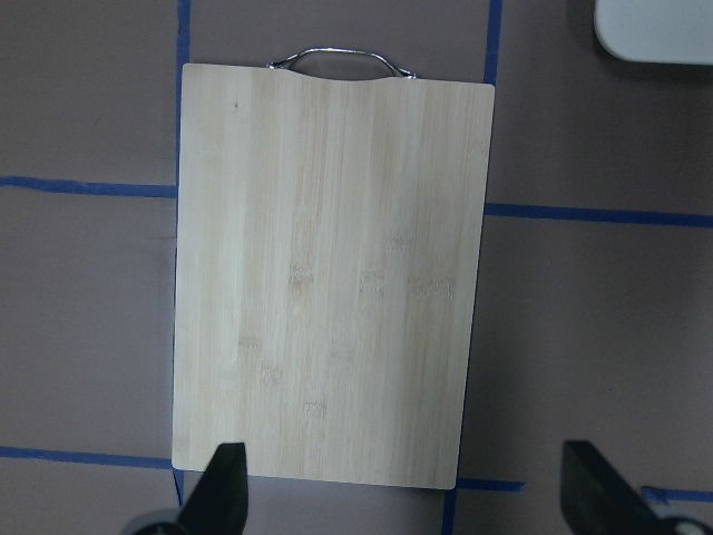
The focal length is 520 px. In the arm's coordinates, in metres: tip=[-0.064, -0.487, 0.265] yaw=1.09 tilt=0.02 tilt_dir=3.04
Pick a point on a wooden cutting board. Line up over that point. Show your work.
Wooden cutting board: pixel (330, 195)
Spot straight below the gripper: (380, 310)
Gap right in the image: about -0.038 m
Gap up in the image: about 0.093 m
Image right, in the arm's axes = (cos(yaw), sin(yaw)) = (cos(1.09), sin(1.09)) = (0.462, 0.887)
Image up, in the arm's axes = (-sin(yaw), cos(yaw)) = (-0.887, 0.462)
Move = gap right * image right + gap up * image up = -0.038 * (0.462, 0.887) + 0.093 * (-0.887, 0.462) = (-0.100, 0.009) m
Goal = tip + move = (-0.064, -0.487) + (-0.100, 0.009) = (-0.164, -0.478) m
Length of the move = sqrt((-0.100)^2 + 0.009^2) = 0.100 m
Lined up before moving (within 0.02 m)? 0.100 >= 0.02, so no
